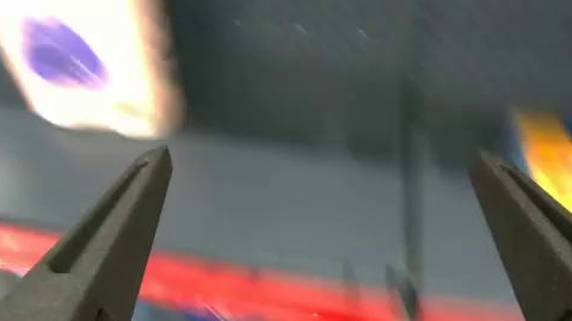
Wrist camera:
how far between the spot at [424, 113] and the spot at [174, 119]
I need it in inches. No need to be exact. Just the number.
11
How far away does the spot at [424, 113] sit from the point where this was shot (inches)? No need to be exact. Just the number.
17
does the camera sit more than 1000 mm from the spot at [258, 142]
No
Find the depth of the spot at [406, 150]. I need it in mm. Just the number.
389
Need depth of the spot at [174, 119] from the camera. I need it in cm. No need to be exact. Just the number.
43
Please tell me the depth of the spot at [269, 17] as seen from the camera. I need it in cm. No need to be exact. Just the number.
48
